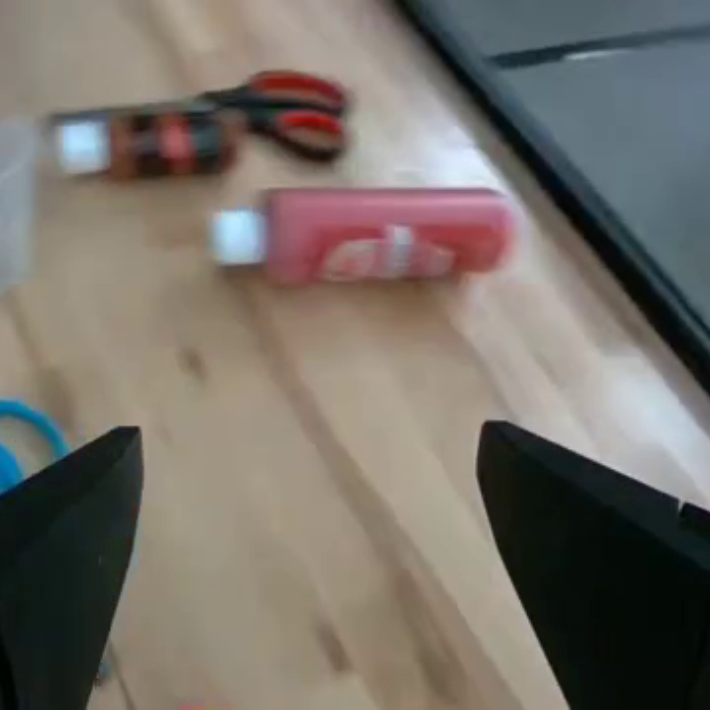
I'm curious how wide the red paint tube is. ~4.7 centimeters
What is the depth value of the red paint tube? ~32.3 centimeters
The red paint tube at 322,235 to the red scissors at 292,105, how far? ~13.9 centimeters
